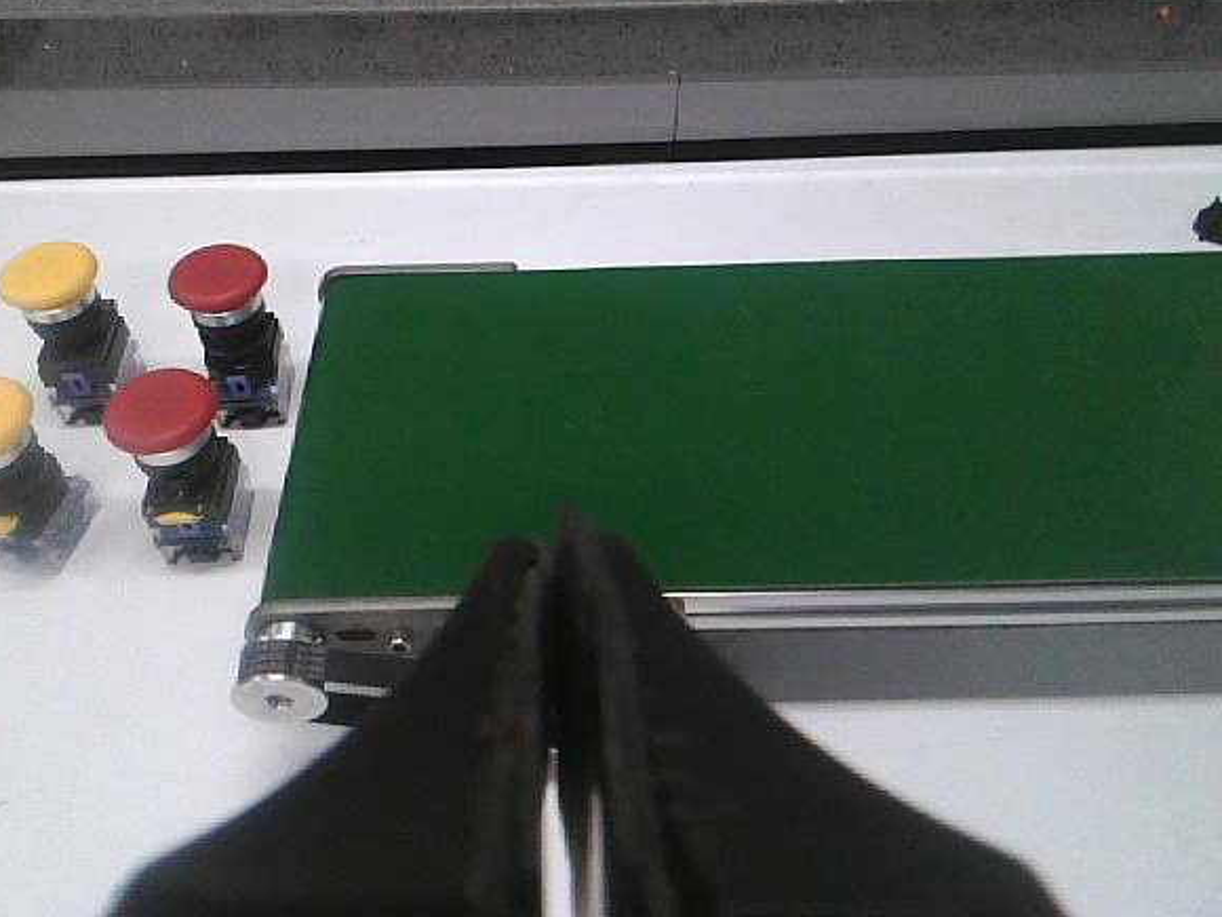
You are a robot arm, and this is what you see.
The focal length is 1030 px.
the red button at [161, 410] broader than 20 mm

yes

Tell me the distance from the viewpoint to the red button at [161, 410]. Use mm. Number only.

361

